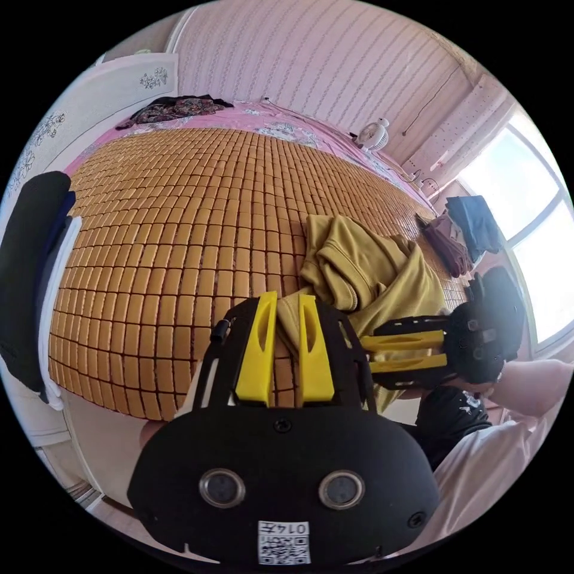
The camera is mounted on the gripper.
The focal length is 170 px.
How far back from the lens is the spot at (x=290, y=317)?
20.6 cm

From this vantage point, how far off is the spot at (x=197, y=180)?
27.0 cm

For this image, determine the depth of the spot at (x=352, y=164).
59.2 cm

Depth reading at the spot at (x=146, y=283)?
17.3 cm

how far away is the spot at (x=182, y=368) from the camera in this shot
15.4 cm

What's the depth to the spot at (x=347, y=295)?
22.6 cm

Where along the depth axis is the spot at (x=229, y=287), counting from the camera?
20.8 cm

